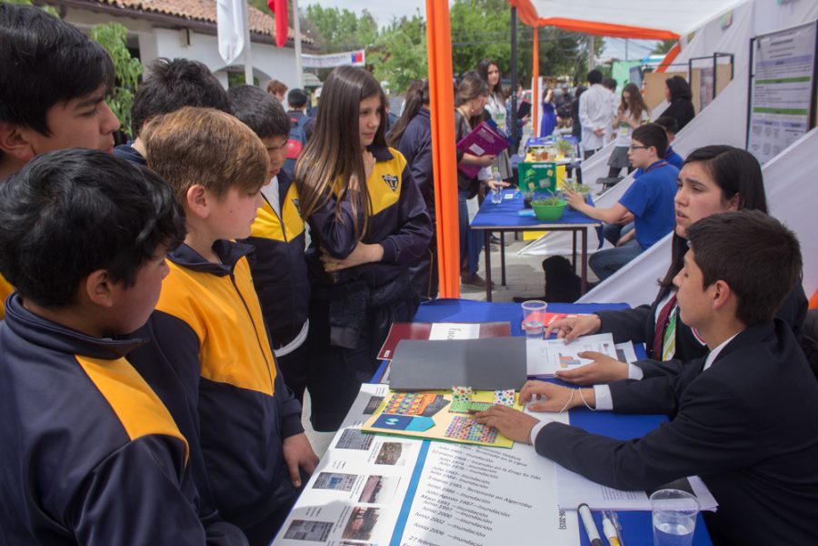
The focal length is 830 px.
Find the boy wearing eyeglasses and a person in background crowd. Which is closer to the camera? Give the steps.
Boy wearing eyeglasses: at (636, 202), depth ≈ 398.5 cm
Person in background crowd: at (355, 238), depth ≈ 267.5 cm
Compare the depths: 267.5 < 398.5
Answer: person in background crowd
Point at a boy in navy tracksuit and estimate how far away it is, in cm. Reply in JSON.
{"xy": [277, 238], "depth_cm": 250.8}
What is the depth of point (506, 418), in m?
2.08
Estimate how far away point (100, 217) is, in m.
1.57
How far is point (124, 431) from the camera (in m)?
1.53
